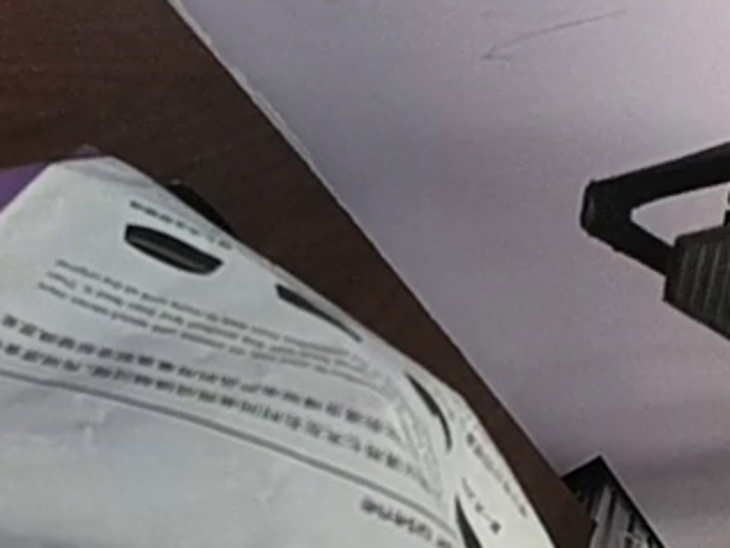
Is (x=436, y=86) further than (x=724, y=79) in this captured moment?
Yes

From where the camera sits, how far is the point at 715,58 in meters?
0.520

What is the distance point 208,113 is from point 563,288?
306mm

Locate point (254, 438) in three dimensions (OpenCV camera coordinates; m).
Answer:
(-0.014, 0.021, 0.097)

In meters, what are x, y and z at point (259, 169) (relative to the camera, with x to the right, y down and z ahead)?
(-0.074, -0.074, 0.539)

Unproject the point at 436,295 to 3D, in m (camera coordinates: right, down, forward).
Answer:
(0.060, 0.018, 0.651)

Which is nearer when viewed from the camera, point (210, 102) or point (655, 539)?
point (210, 102)

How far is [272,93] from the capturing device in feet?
2.147

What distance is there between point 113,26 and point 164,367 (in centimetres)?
47.7

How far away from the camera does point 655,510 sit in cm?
64.7

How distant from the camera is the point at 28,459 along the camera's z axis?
0.083m

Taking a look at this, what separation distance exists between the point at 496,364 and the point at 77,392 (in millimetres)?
577

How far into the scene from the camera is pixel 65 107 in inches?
16.80

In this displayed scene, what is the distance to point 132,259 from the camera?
0.407 ft

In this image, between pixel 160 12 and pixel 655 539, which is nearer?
pixel 160 12

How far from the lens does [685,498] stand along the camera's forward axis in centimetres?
63.3

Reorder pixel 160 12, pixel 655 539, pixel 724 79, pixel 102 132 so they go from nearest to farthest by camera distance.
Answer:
pixel 102 132 → pixel 724 79 → pixel 160 12 → pixel 655 539

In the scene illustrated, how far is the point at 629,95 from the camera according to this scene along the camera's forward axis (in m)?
0.553

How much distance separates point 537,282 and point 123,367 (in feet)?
1.780

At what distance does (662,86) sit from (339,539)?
533 mm

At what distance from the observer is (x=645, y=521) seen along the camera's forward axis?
651mm

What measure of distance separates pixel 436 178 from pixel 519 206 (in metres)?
0.071

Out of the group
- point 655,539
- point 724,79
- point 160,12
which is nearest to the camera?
point 724,79
